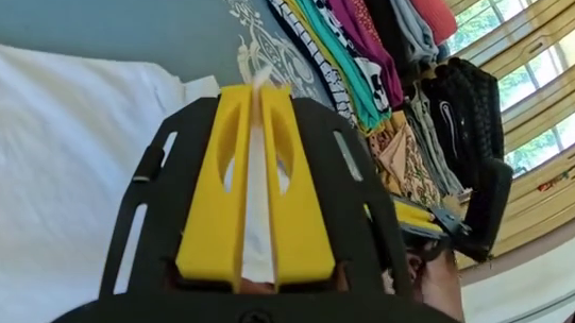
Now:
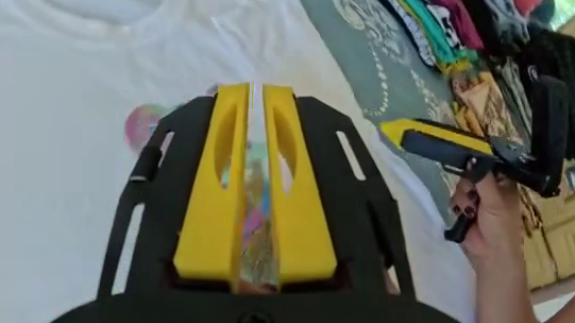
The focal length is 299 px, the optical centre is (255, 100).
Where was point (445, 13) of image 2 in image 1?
[376, 69]
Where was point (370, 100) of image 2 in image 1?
hidden
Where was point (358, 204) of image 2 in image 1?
on the gripper
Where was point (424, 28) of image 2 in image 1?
[347, 82]
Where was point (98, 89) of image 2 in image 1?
out of view
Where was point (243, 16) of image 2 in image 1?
[92, 210]
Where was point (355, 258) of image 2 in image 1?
on the gripper
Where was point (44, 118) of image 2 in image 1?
out of view
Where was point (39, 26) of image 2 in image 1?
out of view
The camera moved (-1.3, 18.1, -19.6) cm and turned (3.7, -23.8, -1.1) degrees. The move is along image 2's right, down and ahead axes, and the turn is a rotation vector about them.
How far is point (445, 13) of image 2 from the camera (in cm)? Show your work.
Same point in image 1: (376, 69)
Lens distortion: too large to triangulate
Estimated depth ≈ 58.8 cm
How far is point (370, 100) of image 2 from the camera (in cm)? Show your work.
Same point in image 1: hidden, so can't triangulate
Estimated depth ≈ 44.1 cm
